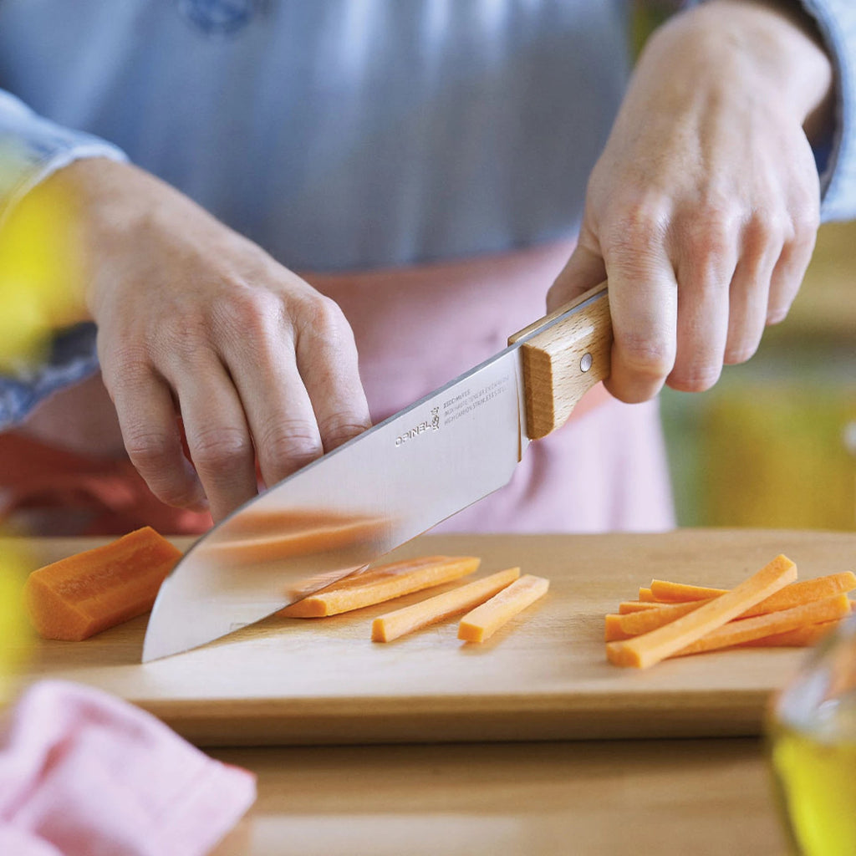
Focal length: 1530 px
i need the depth for the carrot @ x=381, y=584
1) 0.595 metres 2) 0.348 metres
Answer: 1
Based on this photo, what's the distance between the santoku knife @ x=383, y=481 and the carrot @ x=381, y=584?
1) 0.048 metres 2) 0.023 metres
Answer: 1
nearer the camera? the spot at x=90, y=432 or the santoku knife
1) the spot at x=90, y=432 2) the santoku knife
Answer: 2
depth from camera for the spot at x=252, y=430
1) 0.559 metres 2) 0.355 metres 3) 0.880 metres
Answer: 1
Which of these is closer to the viewer: the spot at x=708, y=135 or the spot at x=504, y=1?
1) the spot at x=708, y=135 2) the spot at x=504, y=1
Answer: 1
Roughly how far is the spot at x=708, y=135 from the spot at x=90, y=432 in the actual scene?
1) 0.528 metres 2) 0.850 metres 3) 1.367 metres 4) 0.328 metres
Answer: 4
